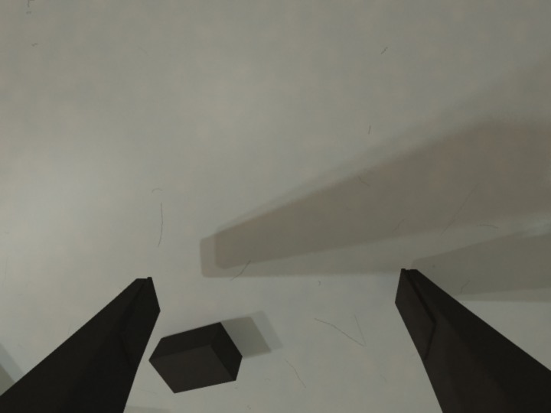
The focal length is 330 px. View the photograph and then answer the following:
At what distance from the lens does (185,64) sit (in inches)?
4.04

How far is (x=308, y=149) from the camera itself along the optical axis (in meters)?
0.109

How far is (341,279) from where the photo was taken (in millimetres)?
128

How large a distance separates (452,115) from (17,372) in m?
0.247

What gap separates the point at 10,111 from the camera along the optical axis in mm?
117

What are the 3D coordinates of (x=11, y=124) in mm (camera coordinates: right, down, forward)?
(-97, -30, 119)

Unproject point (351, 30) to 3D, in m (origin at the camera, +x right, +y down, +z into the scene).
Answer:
(0.022, -0.050, 0.093)

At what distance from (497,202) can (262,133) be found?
0.081 m

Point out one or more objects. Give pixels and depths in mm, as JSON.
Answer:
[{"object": "block", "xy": [197, 359], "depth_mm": 138}]

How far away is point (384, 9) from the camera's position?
0.294 feet

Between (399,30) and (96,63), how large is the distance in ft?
0.309

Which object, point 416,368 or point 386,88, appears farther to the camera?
point 416,368

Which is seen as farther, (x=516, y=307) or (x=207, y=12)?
(x=516, y=307)

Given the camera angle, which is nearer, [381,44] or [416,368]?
[381,44]

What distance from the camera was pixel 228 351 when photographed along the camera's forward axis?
143 mm

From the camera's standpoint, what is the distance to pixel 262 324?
14.3 centimetres

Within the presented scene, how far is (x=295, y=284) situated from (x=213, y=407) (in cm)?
9.4

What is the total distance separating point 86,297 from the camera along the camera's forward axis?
151mm
